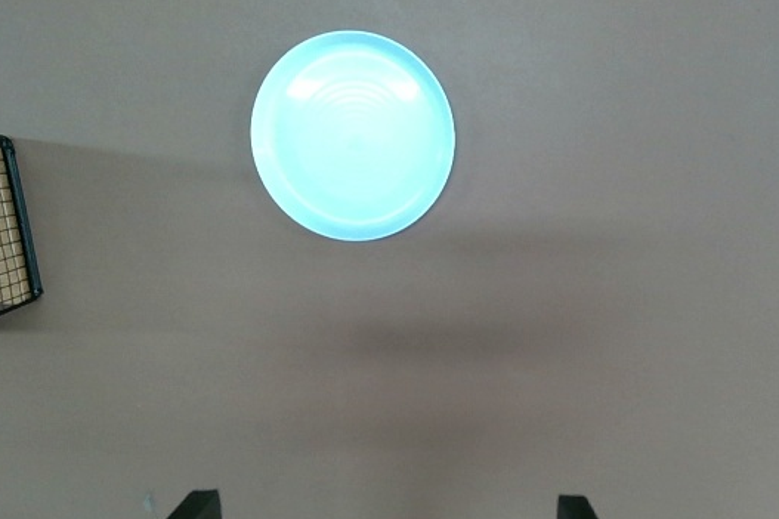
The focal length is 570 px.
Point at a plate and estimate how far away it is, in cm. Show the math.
Location: (351, 114)
Edge pixels: (353, 31), (353, 240)
Size in the image = 240 - 31 = 209 px
Actual size: about 18.6 cm
Distance = focal length * actual size / size in the image = 570 * 18.6 / 209 = 50.7 cm
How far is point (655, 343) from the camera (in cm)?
59.9
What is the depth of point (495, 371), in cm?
60.6
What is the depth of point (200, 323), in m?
0.587
